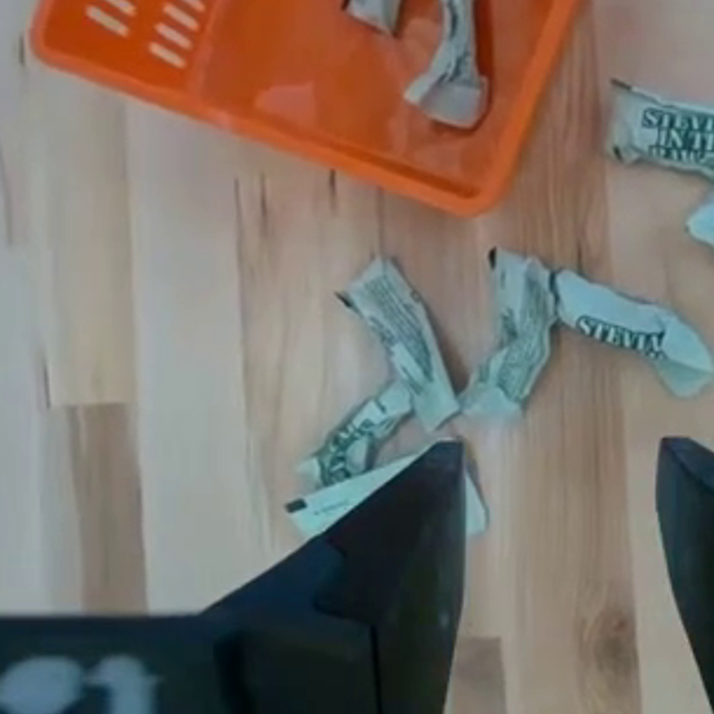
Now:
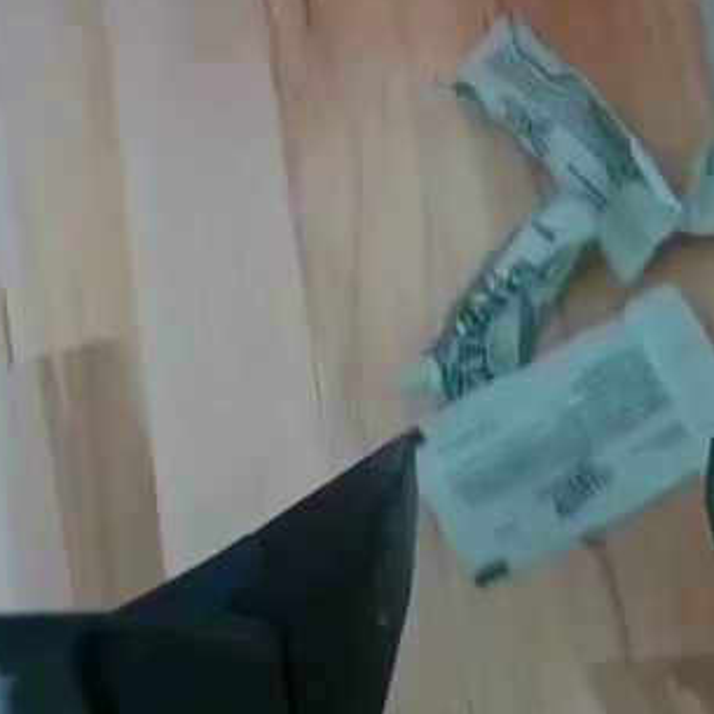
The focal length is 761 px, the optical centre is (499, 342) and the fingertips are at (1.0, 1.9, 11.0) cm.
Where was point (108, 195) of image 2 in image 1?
[123, 307]
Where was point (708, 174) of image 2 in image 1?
[477, 383]
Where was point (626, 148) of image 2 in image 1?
[434, 363]
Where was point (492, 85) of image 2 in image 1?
[368, 307]
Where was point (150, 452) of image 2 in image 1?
[140, 481]
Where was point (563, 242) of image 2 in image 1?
[390, 413]
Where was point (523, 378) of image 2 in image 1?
[367, 477]
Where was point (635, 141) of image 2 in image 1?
[440, 360]
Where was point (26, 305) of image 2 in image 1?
[60, 369]
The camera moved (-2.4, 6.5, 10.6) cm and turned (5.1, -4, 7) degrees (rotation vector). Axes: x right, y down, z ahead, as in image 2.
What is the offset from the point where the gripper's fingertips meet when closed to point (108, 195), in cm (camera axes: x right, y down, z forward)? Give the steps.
Same point in image 1: (123, 307)
Lens distortion: small
Corrected for the turn = (123, 307) rotated by (-5.1, 4, -7) degrees = (189, 416)
Disparity in y = 416 - 195 = 221 px
Pixels from centre = 416 - 342 = 74 px
Depth = (focal length * move down - pixels from centre * move ahead) / disparity = (761 * 6.5 - 74 * 10.6) / 221 = (4946.5 - 784.4) / 221 = 4162.1 / 221 = 18.8 cm
Right of the camera = (x - centre x) * depth / focal length = (108 - 499) * 18.8 / 761 = -9.7 cm
Down from the camera = (y - centre y) * depth / focal length = (195 - 342) * 18.8 / 761 = -3.6 cm
Offset = (right, down, depth) - fingertips = (-9.7, -3.6, 18.8) - (1.0, 1.9, 11.0) = (-10.7, -5.5, 7.8) cm
Is that point where the fingertips would close? no
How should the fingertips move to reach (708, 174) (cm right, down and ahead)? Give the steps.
Same point in image 1: (477, 383)
Lens distortion: small
Corrected for the turn = (477, 383) rotated by (-5.1, 4, -7) degrees = (539, 450)
Disparity in y = 450 - 174 = 276 px
Pixels from centre = 450 - 342 = 108 px
Depth = (focal length * move down - pixels from centre * move ahead) / disparity = (761 * 6.5 - 108 * 10.6) / 276 = (4946.5 - 1144.8) / 276 = 3801.7 / 276 = 13.8 cm
Right of the camera = (x - centre x) * depth / focal length = (708 - 499) * 13.8 / 761 = 3.8 cm
Down from the camera = (y - centre y) * depth / focal length = (174 - 342) * 13.8 / 761 = -3.0 cm
Offset = (right, down, depth) - fingertips = (3.8, -3.0, 13.8) - (1.0, 1.9, 11.0) = (2.8, -4.9, 2.8) cm
Is that point where the fingertips would close? no
